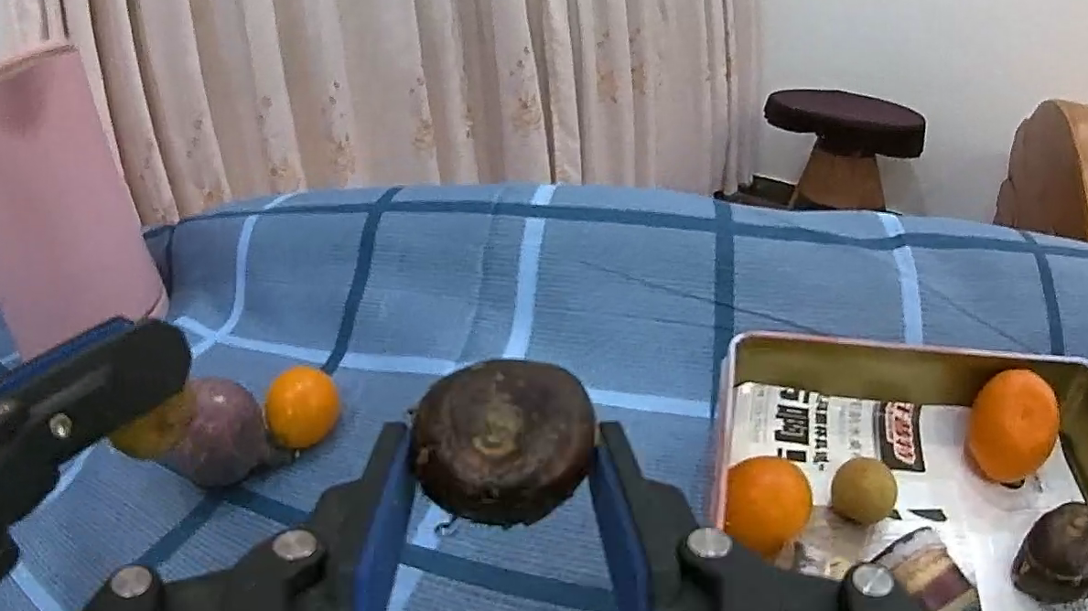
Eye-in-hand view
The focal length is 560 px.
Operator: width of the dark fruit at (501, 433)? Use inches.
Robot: 1.4in
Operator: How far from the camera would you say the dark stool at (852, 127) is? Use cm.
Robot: 150.9cm
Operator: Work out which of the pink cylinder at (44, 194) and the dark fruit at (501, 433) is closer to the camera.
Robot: the dark fruit
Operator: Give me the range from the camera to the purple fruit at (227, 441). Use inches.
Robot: 8.5in
